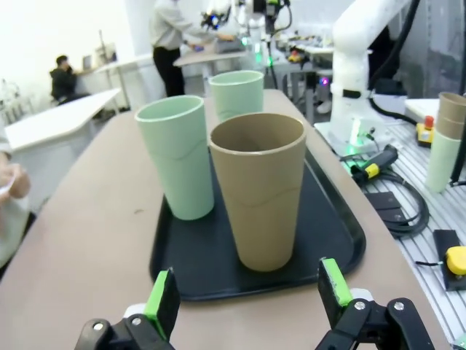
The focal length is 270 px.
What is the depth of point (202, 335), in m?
0.23
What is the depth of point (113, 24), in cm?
314.8
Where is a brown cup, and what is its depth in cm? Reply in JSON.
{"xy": [258, 197], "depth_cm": 21.8}
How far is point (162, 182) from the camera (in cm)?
34.9
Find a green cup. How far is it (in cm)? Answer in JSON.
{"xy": [178, 156], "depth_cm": 31.2}
